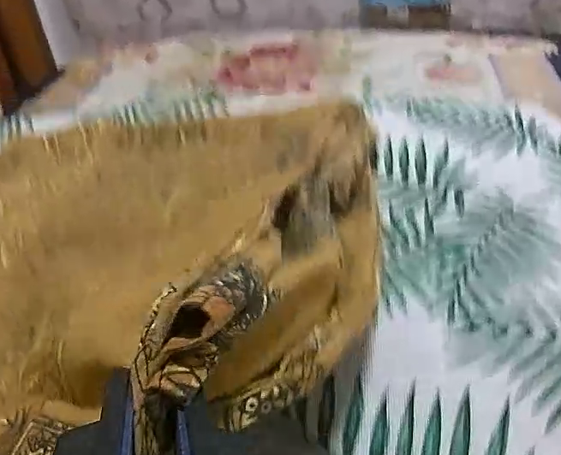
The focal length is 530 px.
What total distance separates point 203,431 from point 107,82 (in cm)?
133.0

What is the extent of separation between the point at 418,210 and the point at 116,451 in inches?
9.46

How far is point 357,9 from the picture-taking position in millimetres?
1987

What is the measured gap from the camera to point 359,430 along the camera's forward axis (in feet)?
0.618

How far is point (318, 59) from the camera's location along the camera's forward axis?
127.0 cm

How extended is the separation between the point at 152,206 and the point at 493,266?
19.4 centimetres

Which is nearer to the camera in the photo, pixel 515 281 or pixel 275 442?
pixel 275 442

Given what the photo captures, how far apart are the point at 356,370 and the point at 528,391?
0.243 ft

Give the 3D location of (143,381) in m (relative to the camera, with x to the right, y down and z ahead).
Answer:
(-0.028, 0.033, 0.105)

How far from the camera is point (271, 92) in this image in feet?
3.716

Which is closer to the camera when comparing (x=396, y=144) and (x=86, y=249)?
(x=86, y=249)

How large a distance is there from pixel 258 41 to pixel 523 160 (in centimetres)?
121.8

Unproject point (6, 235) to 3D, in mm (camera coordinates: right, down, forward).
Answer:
(-162, 4, 284)

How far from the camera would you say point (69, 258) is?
272 millimetres

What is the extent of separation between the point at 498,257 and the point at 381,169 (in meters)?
0.102

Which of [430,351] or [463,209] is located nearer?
[430,351]

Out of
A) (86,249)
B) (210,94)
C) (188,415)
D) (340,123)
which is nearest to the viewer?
(188,415)

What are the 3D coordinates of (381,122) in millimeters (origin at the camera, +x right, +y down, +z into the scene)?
(76, -76, 379)

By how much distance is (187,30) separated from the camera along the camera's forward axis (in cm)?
214.0

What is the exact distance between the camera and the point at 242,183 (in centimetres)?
30.2

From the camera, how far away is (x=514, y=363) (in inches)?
8.01

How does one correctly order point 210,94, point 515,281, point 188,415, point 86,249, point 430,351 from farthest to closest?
point 210,94 → point 86,249 → point 515,281 → point 430,351 → point 188,415

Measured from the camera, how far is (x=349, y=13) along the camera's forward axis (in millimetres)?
2002
